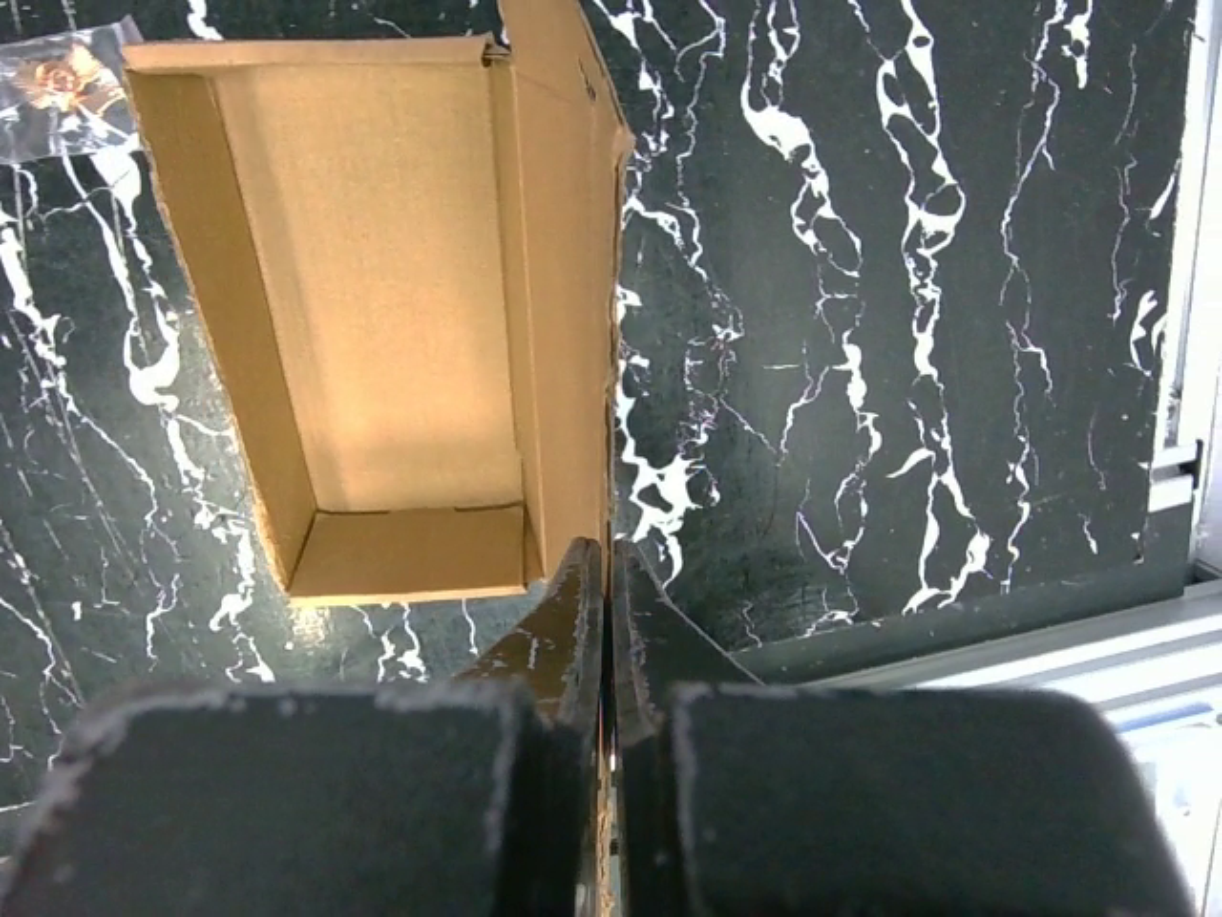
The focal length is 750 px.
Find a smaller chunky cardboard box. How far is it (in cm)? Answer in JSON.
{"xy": [392, 211], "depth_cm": 26.1}
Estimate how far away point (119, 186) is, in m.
0.27
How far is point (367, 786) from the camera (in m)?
0.03
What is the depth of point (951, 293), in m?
0.33
